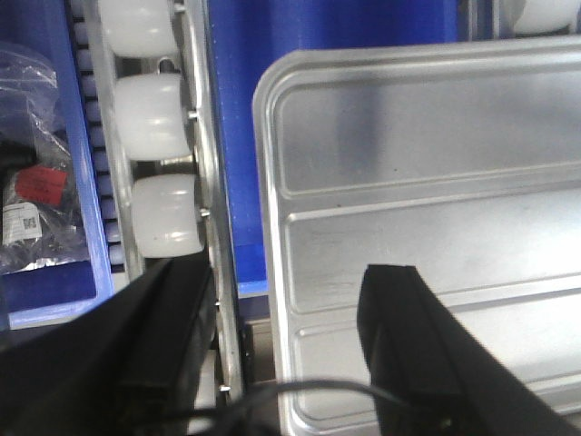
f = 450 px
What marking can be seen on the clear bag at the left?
A white printed label
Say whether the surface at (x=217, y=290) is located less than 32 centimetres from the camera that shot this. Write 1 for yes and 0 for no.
1
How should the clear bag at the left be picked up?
Pinch a loose fold of the bag gently so that it doesn't tear.
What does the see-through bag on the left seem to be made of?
Clear plastic film
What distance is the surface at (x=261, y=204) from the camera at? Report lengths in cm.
16.6 centimetres.
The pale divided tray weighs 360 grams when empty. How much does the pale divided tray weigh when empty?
It weighs 360 grams when empty.
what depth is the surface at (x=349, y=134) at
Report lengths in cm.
16.0 centimetres.
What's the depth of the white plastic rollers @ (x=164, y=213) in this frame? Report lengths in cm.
16.3 centimetres.
